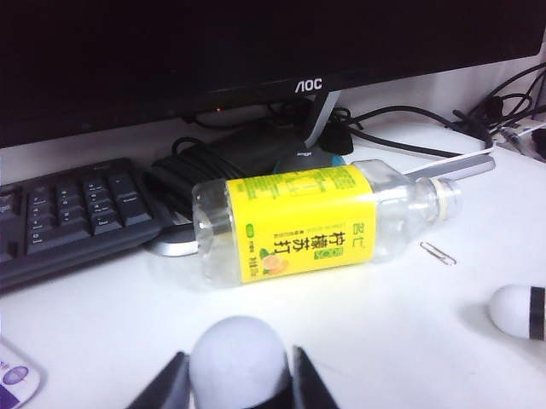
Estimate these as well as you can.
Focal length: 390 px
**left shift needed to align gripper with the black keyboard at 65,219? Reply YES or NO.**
YES

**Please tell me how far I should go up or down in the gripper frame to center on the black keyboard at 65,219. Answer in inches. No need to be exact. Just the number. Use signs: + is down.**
2

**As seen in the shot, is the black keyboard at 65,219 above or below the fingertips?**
above

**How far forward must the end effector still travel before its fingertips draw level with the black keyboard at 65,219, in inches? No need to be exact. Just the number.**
6

